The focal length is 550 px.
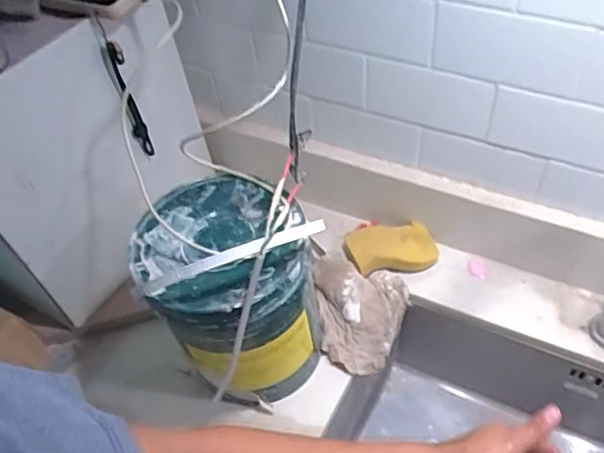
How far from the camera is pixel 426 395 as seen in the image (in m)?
0.848

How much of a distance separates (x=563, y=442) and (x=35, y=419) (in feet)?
2.483

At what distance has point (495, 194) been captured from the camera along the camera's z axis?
2.257 ft

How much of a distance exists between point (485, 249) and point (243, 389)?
386mm

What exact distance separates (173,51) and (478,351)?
588mm

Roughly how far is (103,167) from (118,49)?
13.2cm

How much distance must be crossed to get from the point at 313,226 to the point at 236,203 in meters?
0.109

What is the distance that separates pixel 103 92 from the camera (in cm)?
64.9

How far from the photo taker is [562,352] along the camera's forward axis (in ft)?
2.196

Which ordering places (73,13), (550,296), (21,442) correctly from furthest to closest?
(550,296)
(73,13)
(21,442)

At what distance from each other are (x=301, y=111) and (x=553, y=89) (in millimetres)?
303

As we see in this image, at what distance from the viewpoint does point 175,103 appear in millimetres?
675

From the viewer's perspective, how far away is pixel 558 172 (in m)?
0.629

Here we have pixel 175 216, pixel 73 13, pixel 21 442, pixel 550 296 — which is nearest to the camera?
pixel 21 442

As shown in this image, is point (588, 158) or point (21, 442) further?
point (588, 158)

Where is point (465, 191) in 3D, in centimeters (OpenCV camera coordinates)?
(20.8, -4.1, 70.2)

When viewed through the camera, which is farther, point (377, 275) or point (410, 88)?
point (377, 275)

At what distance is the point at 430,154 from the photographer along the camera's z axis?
0.711m

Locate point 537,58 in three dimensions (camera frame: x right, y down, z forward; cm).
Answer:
(23.2, -16.1, 55.9)

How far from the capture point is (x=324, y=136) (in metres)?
0.764

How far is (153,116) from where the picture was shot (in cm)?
70.7

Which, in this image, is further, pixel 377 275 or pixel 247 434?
pixel 377 275

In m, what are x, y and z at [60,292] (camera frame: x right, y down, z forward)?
(-0.289, 0.083, 0.673)
